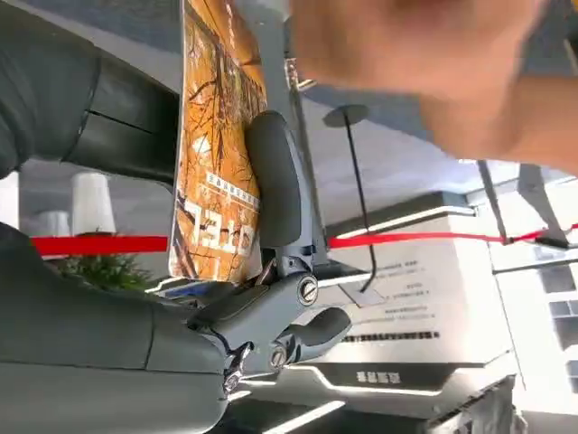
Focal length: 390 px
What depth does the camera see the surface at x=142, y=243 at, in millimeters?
1151 mm

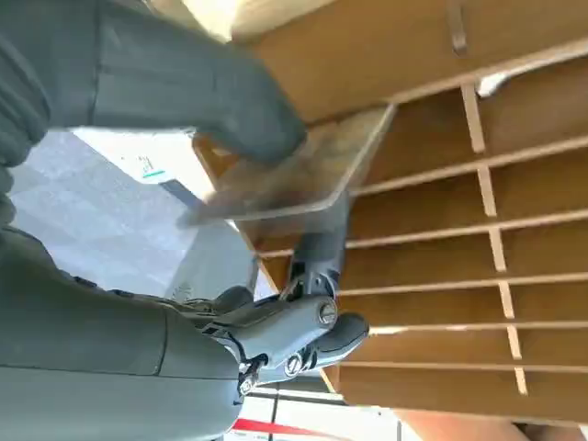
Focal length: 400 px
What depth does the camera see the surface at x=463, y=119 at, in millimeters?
152 mm

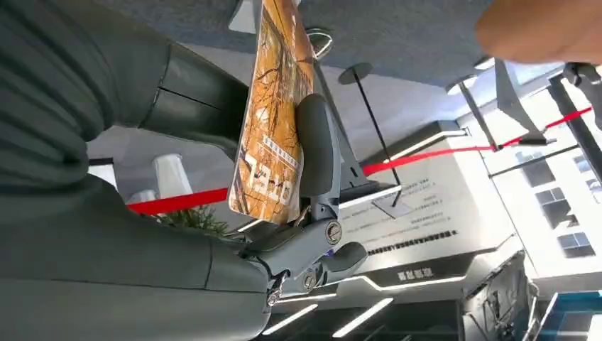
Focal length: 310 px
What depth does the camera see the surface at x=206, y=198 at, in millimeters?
1140 mm

